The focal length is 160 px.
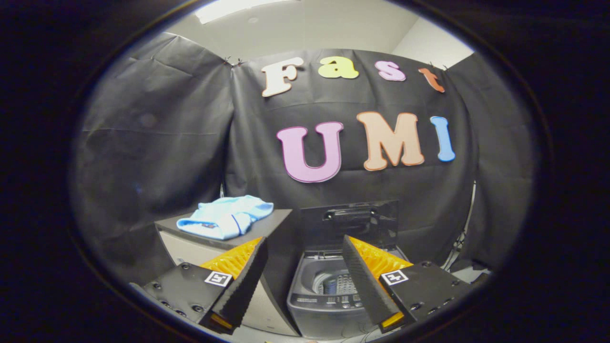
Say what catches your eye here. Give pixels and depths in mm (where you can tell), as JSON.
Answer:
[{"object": "dark-topped counter", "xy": [267, 224], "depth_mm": 365}, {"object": "crumpled light blue garment", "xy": [224, 216]}, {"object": "small washing machine", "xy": [324, 297]}]

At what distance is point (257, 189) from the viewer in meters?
0.740

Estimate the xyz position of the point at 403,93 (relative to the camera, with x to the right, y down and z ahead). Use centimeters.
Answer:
(51.7, -52.5, 60.2)

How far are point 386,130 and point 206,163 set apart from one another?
823 millimetres

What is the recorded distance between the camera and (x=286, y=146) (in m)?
0.717

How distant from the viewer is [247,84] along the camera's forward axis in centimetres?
70.8

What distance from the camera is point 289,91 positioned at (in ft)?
2.276

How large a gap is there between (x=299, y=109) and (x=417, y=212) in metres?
0.838

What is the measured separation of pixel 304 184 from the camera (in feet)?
2.370

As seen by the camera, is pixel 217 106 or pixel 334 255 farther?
pixel 217 106

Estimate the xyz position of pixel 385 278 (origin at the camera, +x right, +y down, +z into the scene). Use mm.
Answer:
(43, 64, 60)

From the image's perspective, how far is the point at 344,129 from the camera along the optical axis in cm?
65.6

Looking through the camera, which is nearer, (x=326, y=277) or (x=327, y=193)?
(x=326, y=277)

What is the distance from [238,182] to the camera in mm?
717

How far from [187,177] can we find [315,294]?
2.165ft

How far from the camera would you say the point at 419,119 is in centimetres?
60.3

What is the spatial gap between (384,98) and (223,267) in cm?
87.4
